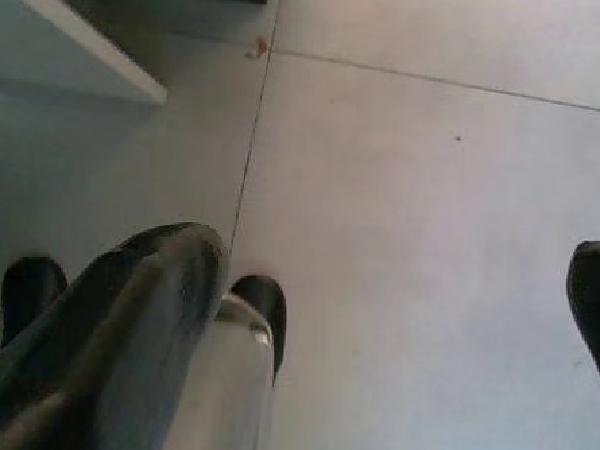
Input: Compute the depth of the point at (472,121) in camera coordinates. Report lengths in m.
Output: ~0.608 metres
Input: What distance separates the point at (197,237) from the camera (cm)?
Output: ~9.5 centimetres
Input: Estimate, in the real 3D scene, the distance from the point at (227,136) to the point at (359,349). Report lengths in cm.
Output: ~28.9 centimetres
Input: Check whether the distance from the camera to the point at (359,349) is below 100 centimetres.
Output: Yes
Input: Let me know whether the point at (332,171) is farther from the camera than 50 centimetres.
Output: Yes
